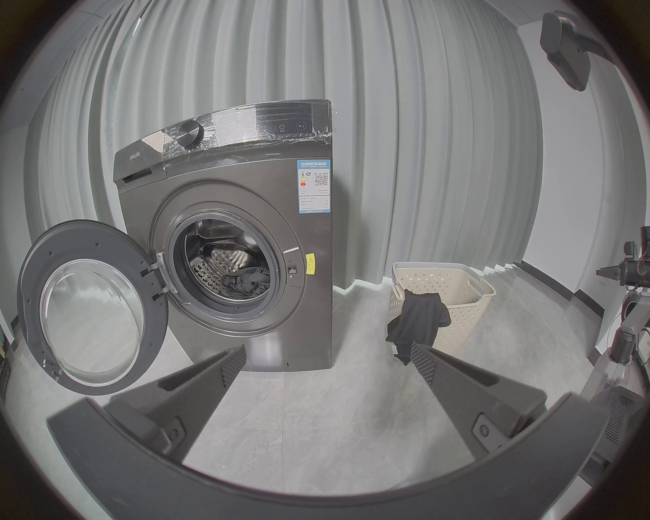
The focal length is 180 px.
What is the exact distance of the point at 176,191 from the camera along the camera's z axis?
1.032 feet

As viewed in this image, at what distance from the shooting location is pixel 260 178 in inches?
12.77

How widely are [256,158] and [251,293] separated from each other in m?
0.43

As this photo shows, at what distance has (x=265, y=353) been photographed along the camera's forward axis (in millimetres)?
543

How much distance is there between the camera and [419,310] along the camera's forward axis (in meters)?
0.48

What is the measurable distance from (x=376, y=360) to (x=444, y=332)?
11.63 inches

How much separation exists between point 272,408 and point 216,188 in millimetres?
683

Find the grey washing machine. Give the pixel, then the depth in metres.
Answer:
(278, 190), 0.339 metres

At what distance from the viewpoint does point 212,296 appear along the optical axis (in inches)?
20.05

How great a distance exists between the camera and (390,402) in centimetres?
48.8

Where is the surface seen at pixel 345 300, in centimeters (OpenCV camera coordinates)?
(12.5, 24.7, 104.1)

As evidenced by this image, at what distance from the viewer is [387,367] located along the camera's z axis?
24.55 inches

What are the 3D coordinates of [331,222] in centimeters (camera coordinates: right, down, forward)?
(1.4, -8.1, 37.9)

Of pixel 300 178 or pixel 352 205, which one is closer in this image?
pixel 300 178

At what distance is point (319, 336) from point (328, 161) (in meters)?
0.48

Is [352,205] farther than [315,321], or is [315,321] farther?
[352,205]

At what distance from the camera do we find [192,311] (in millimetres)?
464

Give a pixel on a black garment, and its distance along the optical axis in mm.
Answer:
(418, 321), 478 mm

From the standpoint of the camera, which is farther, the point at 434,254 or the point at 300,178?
the point at 434,254

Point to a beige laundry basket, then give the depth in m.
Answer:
(475, 287), 0.592 m
